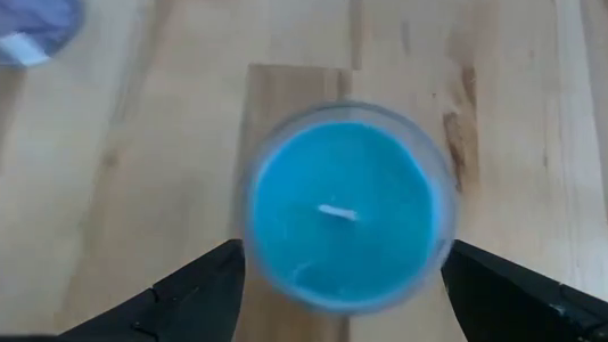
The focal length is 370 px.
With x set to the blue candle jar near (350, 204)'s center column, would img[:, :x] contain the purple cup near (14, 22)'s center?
yes
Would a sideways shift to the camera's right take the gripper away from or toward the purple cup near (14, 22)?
away from
